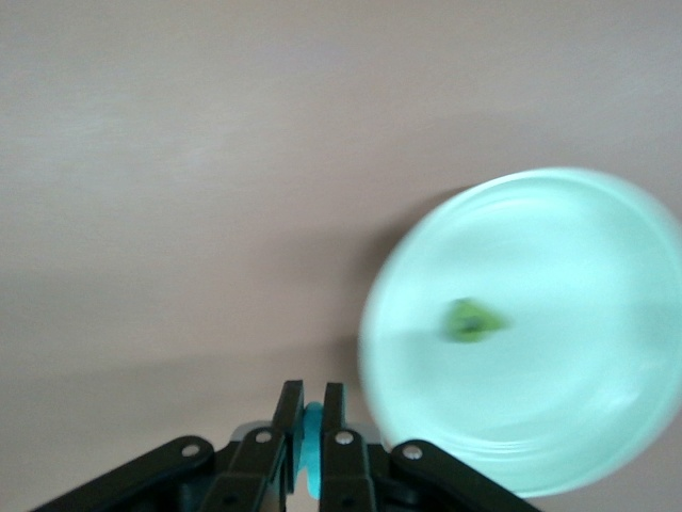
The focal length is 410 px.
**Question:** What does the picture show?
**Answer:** A black gripper is next to a round, pale mint-green dish with a small green object in it, on a plain light surface.

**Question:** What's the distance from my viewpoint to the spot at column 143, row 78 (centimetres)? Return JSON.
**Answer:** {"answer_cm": 22.4}

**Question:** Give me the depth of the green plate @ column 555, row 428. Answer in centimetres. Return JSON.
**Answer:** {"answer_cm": 26.8}

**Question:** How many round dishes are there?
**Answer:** Just one

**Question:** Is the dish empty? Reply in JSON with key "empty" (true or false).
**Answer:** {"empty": false}

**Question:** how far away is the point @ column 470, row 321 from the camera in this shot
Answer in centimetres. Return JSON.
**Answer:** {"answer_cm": 24.9}

